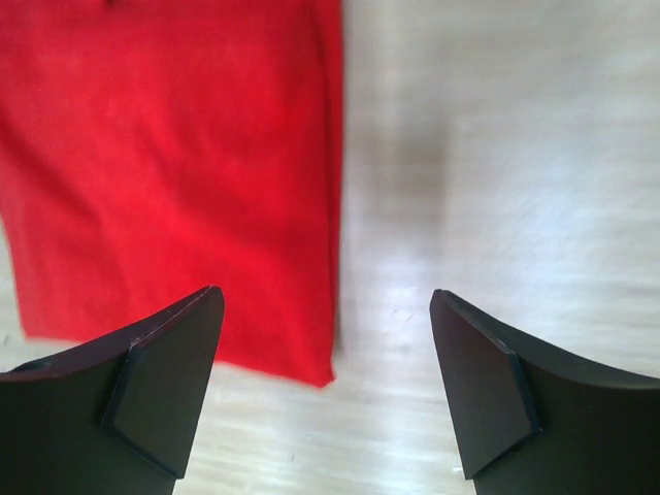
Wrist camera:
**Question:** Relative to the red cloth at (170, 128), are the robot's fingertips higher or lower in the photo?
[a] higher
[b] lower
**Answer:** [b] lower

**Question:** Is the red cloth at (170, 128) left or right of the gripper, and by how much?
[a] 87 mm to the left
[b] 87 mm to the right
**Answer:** [a] 87 mm to the left

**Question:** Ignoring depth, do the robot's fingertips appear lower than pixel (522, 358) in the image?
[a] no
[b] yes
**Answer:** [a] no

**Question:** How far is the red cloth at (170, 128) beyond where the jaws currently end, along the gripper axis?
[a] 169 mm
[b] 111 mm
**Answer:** [b] 111 mm

